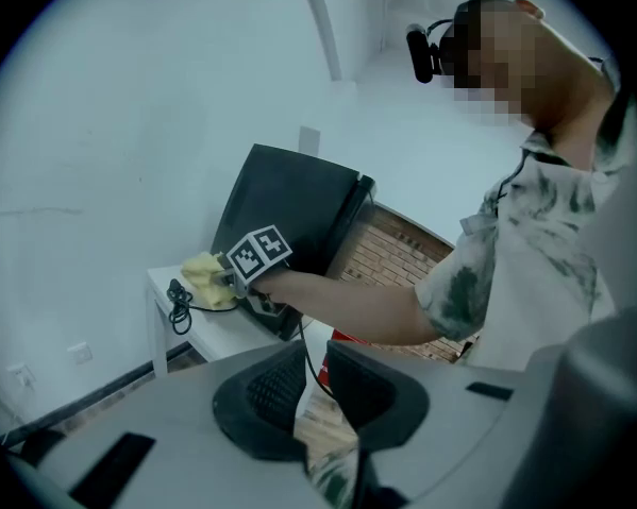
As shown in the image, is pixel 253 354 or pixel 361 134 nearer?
pixel 253 354

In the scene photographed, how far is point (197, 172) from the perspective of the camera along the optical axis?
0.478m

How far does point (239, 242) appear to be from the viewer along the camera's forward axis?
252 mm

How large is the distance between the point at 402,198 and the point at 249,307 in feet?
3.501

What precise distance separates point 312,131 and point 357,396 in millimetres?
1163

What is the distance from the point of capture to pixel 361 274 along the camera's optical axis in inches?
47.36

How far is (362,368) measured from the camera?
70mm

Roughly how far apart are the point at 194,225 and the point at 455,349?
2038mm

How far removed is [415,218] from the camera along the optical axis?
957 millimetres

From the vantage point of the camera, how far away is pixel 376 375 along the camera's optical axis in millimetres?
60

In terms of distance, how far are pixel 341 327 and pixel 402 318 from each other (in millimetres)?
102

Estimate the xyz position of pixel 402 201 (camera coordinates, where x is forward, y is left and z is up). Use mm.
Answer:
(970, -554, 353)

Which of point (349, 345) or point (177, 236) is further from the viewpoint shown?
point (177, 236)

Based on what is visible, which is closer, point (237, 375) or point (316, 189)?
point (237, 375)

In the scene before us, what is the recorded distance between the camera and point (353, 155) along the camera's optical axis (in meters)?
1.023

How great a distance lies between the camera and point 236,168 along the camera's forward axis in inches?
25.13

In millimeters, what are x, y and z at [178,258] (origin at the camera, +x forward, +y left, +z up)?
(552, 593, -15)

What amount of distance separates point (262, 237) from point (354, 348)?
0.226 m

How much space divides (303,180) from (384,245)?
0.945 m

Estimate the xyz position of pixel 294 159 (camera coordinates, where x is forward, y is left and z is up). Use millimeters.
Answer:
(385, 63, 249)

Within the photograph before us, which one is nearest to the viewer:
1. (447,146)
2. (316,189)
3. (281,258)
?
(281,258)

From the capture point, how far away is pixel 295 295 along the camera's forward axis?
26.8 centimetres

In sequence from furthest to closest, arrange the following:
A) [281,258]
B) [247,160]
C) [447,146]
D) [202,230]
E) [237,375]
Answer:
[447,146] → [202,230] → [247,160] → [281,258] → [237,375]
